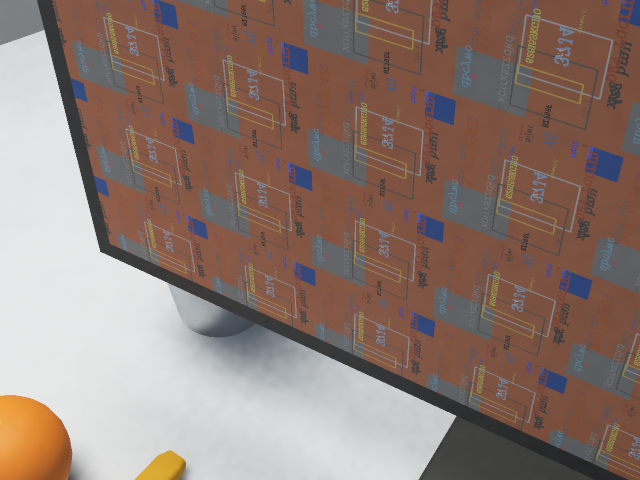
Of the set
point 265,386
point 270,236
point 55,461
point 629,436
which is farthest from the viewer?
point 265,386

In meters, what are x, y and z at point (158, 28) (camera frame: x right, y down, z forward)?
(-0.060, -0.079, 0.388)

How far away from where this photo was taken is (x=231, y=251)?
1.507 feet

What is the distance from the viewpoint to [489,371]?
417 mm

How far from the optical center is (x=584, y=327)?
0.371 m

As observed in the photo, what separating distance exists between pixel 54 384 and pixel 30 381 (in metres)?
0.014

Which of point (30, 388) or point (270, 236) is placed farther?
point (30, 388)

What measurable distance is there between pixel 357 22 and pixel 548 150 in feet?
0.241

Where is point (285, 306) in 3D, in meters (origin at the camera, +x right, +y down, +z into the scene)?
(-0.015, 0.030, 0.465)

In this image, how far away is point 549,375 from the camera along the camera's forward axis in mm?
399

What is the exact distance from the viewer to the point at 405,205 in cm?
38.0

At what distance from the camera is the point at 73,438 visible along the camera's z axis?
1.795 ft

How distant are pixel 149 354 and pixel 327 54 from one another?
0.283m

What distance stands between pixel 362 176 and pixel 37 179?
36.7 cm

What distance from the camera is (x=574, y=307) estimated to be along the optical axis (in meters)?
0.367

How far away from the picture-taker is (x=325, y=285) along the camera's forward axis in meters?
0.438

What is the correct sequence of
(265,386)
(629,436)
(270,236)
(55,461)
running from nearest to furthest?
(629,436), (270,236), (55,461), (265,386)

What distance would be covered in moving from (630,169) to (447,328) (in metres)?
0.121

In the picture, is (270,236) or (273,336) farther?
(273,336)

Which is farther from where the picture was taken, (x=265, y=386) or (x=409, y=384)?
(x=265, y=386)

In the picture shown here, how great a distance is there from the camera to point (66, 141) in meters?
0.713

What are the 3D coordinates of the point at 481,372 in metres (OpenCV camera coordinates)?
(0.065, 0.054, 0.420)

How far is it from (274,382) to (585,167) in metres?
0.286
